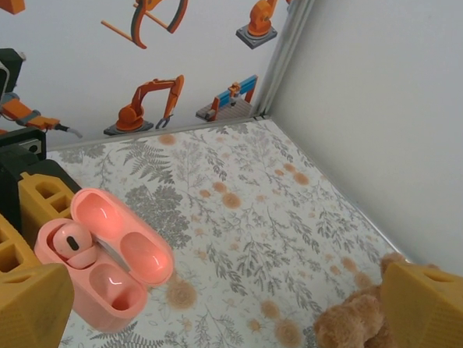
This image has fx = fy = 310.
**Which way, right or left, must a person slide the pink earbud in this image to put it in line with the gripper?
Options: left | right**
right

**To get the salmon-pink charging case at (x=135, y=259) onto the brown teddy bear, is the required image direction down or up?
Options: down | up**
down

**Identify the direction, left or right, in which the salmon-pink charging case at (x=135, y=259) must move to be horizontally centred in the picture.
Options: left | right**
right

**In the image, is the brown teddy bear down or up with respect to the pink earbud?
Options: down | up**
down

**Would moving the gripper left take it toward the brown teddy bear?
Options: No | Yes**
No

